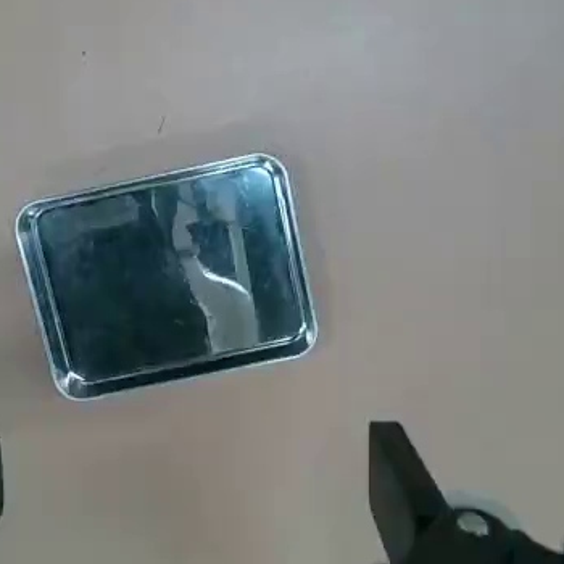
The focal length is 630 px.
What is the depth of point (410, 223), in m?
0.614
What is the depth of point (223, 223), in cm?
60.5
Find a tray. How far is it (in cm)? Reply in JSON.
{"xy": [166, 273], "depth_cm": 61.1}
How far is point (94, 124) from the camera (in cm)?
60.4
